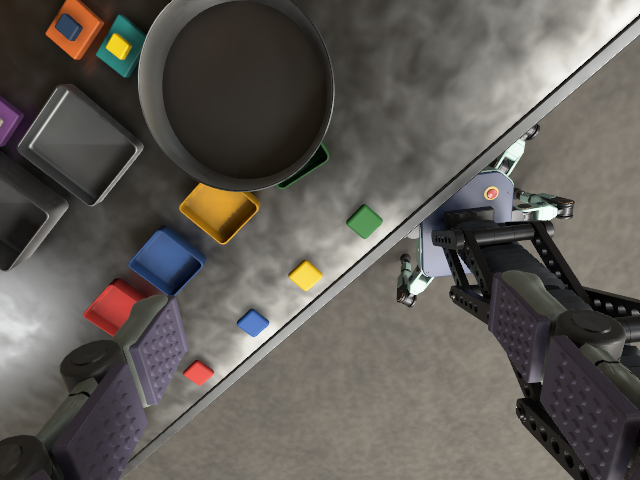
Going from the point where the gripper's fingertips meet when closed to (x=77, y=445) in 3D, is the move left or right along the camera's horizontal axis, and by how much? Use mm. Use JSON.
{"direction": "left", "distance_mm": 55}

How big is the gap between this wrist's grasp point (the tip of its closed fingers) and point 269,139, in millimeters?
509

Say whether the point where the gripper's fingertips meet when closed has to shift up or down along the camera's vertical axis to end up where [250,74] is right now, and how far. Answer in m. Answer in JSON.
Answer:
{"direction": "up", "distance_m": 0.269}

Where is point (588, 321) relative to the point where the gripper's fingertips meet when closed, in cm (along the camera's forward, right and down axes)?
(-3.6, 6.4, -0.3)

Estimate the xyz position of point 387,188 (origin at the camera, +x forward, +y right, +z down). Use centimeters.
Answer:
(67.8, 11.6, -8.8)

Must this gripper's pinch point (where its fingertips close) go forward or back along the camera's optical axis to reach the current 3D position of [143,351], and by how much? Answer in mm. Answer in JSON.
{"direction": "back", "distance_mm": 26}

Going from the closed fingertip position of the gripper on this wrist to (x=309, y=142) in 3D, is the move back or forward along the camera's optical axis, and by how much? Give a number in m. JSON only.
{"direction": "forward", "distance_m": 0.464}

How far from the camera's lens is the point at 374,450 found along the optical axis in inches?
87.31

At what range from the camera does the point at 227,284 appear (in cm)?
75.4

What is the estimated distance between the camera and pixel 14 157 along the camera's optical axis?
65.6 centimetres

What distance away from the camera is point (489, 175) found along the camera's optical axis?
128.7cm

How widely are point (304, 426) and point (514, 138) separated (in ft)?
6.39

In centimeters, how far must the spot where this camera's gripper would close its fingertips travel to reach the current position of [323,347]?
186.0

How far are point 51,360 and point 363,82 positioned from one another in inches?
32.63

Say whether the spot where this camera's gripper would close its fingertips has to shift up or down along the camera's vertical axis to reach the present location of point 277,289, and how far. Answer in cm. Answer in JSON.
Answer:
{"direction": "down", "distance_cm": 7.1}

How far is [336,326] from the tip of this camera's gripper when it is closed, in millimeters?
1786

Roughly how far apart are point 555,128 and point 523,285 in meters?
1.69

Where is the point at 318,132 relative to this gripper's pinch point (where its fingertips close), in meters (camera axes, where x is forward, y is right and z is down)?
(0.458, -0.007, -0.186)

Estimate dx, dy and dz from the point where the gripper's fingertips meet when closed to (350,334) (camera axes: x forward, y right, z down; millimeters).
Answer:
(1761, 142, 429)

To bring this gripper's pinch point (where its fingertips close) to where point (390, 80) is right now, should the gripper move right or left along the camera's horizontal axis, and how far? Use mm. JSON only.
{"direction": "right", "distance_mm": 104}
